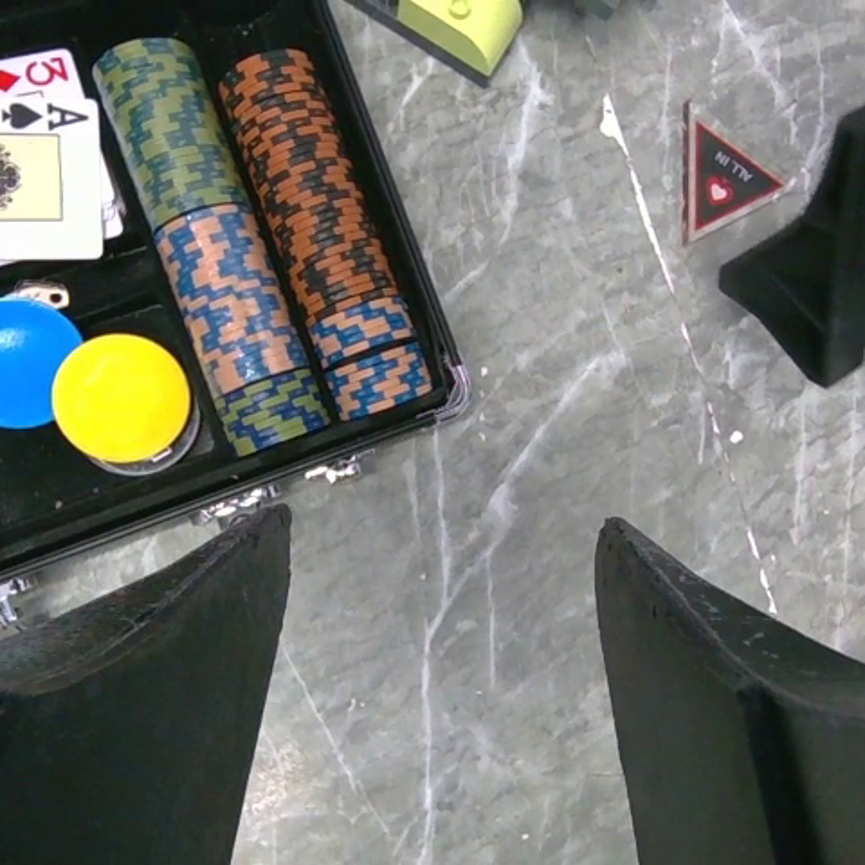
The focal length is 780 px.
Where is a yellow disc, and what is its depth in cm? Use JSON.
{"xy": [123, 386], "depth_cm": 29.7}
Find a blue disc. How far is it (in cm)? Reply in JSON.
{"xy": [11, 341], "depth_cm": 29.2}
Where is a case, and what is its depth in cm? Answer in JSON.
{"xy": [38, 505], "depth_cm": 30.8}
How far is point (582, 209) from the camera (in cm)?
36.7
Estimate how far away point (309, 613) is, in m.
0.333
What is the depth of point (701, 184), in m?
0.377
